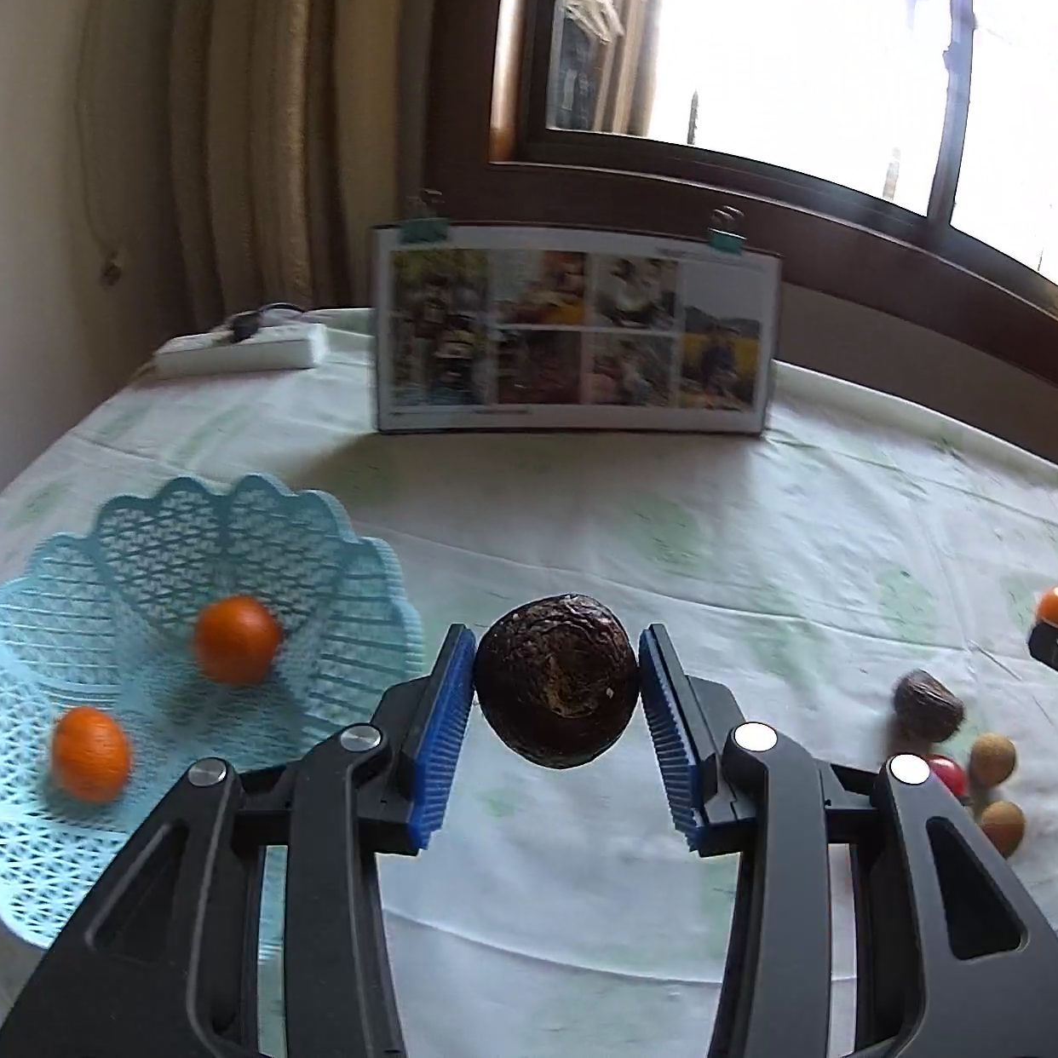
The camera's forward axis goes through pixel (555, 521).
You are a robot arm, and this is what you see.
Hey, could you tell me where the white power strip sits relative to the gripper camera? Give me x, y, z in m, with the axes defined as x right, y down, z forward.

[-0.290, -0.147, 0.406]

